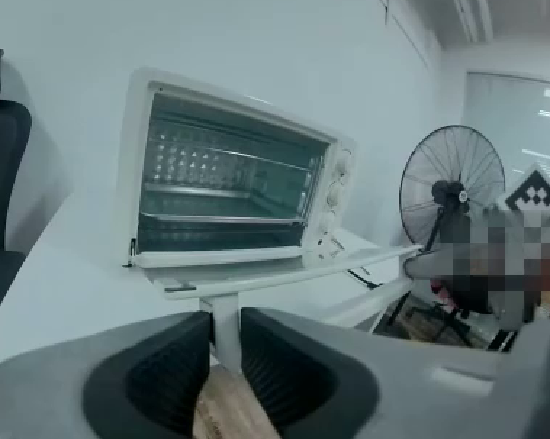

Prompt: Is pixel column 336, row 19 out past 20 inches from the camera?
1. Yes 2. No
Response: 1

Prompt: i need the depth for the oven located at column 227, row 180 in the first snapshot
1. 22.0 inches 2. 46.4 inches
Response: 1

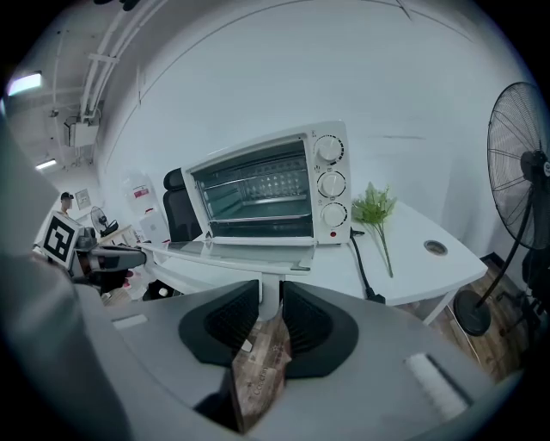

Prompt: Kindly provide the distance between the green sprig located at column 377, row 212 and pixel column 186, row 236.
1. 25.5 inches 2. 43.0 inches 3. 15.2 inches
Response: 2

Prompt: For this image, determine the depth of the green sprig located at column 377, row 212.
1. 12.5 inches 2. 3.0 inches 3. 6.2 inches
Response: 1

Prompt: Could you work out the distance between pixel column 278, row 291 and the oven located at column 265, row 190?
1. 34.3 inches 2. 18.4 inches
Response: 2

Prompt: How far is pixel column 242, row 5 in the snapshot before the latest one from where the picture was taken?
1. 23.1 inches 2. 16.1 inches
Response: 1

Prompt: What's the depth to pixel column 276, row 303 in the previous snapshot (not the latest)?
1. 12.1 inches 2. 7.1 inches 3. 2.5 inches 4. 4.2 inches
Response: 1

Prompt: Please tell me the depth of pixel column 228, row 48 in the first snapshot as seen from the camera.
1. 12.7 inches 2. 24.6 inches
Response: 2

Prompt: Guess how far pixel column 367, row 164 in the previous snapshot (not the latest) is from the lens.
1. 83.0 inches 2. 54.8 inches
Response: 2

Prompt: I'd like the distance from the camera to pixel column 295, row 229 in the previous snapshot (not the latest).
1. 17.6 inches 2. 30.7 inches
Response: 1

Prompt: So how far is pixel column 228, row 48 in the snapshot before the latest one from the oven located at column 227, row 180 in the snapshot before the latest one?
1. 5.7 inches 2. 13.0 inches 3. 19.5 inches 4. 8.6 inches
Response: 3

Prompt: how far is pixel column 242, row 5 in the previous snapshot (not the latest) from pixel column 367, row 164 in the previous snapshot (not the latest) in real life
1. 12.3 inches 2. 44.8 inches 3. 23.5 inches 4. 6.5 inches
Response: 2

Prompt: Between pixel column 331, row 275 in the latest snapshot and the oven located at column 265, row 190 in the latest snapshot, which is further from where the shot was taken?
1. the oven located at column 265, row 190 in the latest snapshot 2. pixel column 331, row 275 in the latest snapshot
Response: 1

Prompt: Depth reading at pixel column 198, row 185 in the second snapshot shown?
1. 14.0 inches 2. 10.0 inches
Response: 1

